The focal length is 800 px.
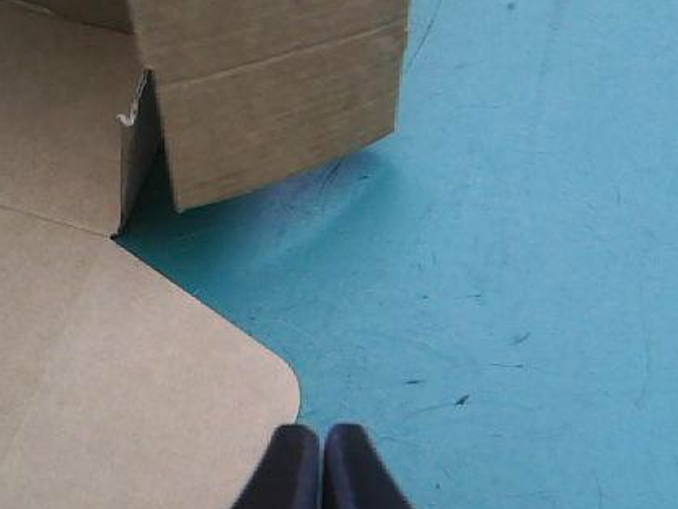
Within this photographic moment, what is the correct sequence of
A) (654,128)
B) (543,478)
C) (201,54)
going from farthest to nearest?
(654,128) > (543,478) > (201,54)

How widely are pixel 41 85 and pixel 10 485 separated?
0.580 ft

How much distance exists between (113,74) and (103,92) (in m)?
0.01

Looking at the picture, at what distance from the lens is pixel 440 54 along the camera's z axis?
0.36m

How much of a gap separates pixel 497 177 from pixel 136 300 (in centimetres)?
15.6

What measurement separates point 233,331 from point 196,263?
0.03 m

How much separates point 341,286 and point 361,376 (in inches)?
1.47

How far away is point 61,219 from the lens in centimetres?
33.6

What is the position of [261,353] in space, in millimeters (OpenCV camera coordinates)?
(-30, 38, 309)

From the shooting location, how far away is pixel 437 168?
339 millimetres

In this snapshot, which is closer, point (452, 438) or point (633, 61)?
point (452, 438)

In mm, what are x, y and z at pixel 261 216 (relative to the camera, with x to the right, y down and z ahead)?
(-32, -16, 334)

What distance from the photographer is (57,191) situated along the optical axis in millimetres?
341

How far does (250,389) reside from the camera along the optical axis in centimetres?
30.4

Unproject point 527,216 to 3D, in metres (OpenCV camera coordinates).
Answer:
(0.076, -0.015, 0.328)

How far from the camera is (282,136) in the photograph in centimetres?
27.1

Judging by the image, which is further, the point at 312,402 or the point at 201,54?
the point at 312,402

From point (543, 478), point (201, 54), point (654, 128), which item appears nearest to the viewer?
point (201, 54)

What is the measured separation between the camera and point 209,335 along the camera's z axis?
0.31 m

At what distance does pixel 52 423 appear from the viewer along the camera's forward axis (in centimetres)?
30.2

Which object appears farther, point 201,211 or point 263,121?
point 201,211

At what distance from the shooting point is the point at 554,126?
0.34 m

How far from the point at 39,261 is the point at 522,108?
212 millimetres
